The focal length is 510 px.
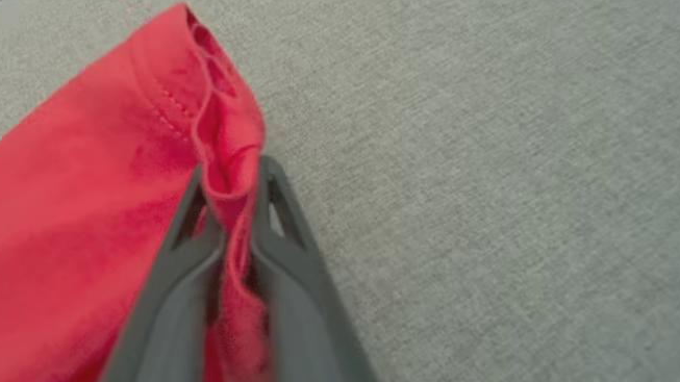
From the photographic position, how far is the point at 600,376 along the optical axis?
0.155 meters

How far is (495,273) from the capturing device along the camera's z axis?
0.168 meters

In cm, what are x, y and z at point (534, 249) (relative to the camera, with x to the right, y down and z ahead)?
(5.6, 1.6, 17.2)

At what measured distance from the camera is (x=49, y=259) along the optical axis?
0.445 ft

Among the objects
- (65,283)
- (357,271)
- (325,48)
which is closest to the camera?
(65,283)

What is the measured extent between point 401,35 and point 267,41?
0.193 feet

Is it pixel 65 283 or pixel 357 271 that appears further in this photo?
pixel 357 271

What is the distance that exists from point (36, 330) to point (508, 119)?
6.65 inches

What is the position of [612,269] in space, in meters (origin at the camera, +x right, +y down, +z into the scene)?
(0.076, 0.021, 0.169)

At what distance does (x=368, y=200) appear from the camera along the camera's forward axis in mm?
182

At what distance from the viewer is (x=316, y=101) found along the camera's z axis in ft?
0.682

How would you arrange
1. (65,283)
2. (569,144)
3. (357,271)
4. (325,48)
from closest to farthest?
(65,283)
(357,271)
(569,144)
(325,48)

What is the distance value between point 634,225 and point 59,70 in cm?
24.3

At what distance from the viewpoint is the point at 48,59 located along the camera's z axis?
239mm

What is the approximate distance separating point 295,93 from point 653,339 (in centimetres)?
13.6

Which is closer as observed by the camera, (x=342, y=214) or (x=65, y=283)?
(x=65, y=283)

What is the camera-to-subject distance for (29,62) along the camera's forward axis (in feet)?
0.789

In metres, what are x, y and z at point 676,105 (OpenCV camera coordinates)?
(0.112, -0.030, 0.199)

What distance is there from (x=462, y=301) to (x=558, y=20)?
0.430 ft

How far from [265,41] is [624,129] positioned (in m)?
0.140

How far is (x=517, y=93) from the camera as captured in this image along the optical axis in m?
0.206

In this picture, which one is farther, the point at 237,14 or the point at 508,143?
the point at 237,14

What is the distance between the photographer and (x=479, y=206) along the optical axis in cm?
18.0
